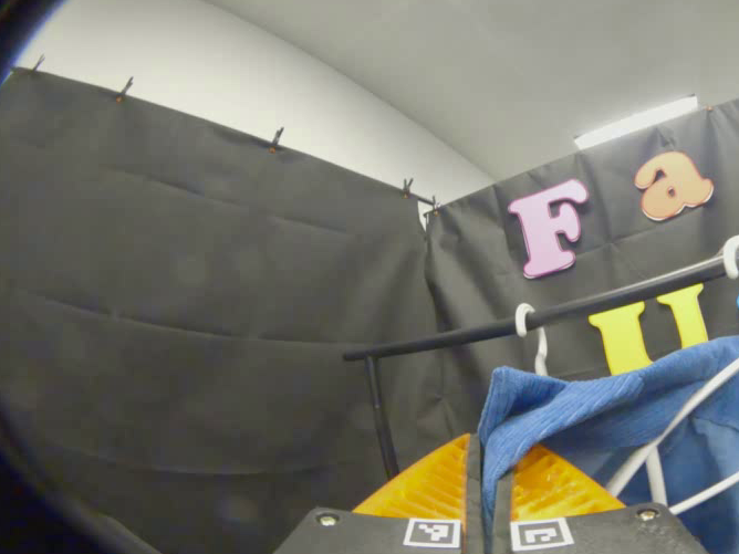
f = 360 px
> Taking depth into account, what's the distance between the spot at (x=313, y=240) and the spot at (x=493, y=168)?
7.8 ft
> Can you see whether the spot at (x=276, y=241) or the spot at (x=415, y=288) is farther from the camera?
the spot at (x=415, y=288)
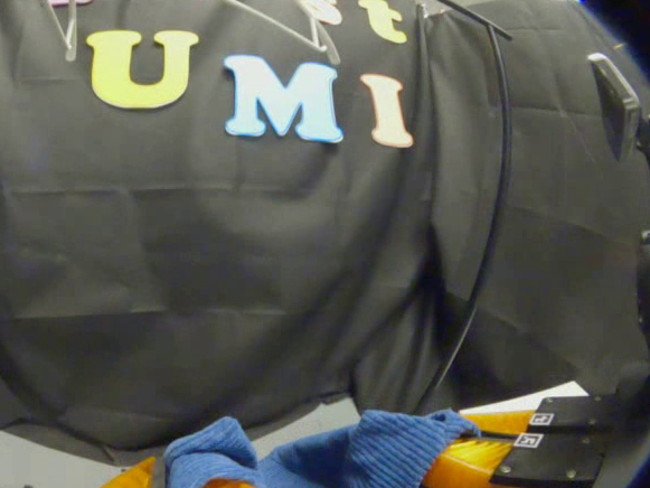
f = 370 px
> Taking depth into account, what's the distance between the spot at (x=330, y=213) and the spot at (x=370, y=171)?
0.4 ft
